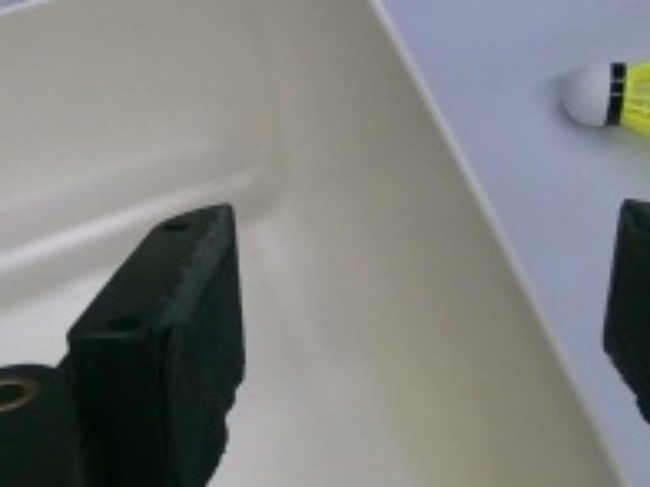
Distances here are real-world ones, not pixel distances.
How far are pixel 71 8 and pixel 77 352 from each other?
16.9 cm

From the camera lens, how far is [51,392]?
0.07m

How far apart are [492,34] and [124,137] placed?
16.9 centimetres

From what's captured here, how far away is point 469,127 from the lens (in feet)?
1.02

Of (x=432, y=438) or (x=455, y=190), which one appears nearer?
(x=455, y=190)

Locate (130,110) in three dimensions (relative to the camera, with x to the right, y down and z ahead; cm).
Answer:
(-6.8, -4.7, 26.5)

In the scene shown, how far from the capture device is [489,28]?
0.33m

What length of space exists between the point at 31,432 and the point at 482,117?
272 mm

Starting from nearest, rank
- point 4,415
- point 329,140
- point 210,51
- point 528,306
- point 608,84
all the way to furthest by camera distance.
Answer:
point 4,415
point 528,306
point 329,140
point 210,51
point 608,84

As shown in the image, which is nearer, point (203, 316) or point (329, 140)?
point (203, 316)

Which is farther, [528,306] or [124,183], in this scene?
[124,183]

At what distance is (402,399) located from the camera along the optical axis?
0.26 m

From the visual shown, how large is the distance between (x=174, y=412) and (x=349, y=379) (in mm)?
191

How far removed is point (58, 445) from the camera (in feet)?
0.22

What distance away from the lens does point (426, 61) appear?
0.32m

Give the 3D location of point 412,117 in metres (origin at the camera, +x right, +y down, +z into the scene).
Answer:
(0.019, -0.026, 0.150)

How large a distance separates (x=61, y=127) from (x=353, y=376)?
0.443 ft

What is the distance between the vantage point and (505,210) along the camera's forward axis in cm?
29.9

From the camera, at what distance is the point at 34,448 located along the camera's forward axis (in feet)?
0.22

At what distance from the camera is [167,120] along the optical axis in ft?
0.91

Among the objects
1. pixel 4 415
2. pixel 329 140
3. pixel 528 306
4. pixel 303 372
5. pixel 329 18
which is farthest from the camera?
pixel 303 372

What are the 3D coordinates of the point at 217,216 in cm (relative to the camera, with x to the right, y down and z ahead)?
(-1.5, -0.4, 10.5)

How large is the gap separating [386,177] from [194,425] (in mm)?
110
